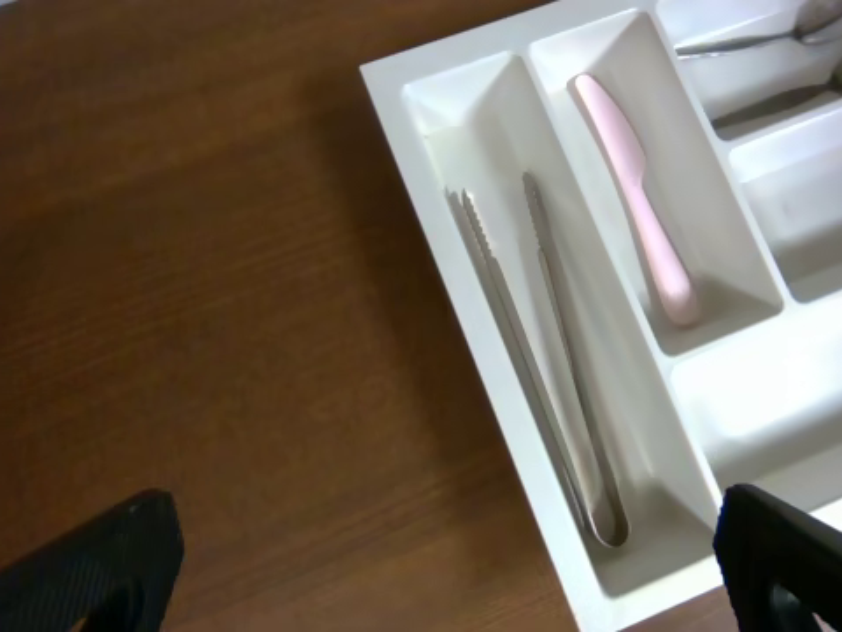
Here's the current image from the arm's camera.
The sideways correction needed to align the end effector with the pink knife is 10.5 cm right.
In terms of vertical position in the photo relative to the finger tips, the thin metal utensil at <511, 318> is further up.
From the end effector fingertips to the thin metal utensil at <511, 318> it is 26.5 cm.
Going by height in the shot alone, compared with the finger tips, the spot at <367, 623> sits lower.
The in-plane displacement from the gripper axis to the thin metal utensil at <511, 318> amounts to 3.7 cm right and 8.5 cm down.
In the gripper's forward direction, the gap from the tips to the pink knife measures 31.7 cm.
